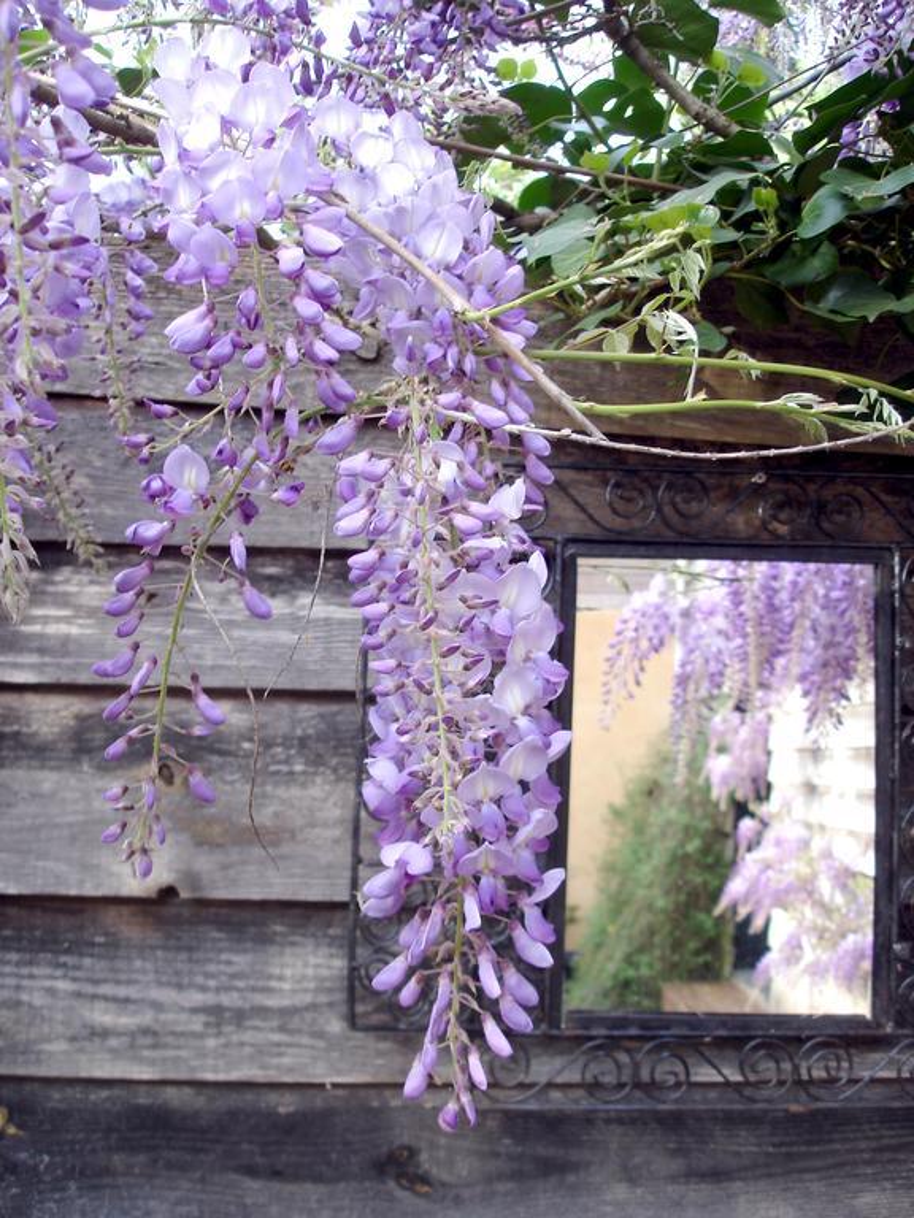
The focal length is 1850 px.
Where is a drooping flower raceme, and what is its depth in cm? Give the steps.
Location: (405, 505)
Edge pixels: (238, 37), (468, 1115)
Apparent size = sqrt((468 - 238)^2 + (1115 - 37)^2) = 1102 px
Real size: about 65.0 cm
Distance = focal length * real size / apparent size = 1850 * 65.0 / 1102 = 109.1 cm
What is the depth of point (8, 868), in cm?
147.2
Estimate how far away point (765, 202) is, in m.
1.342
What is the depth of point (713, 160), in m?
1.369
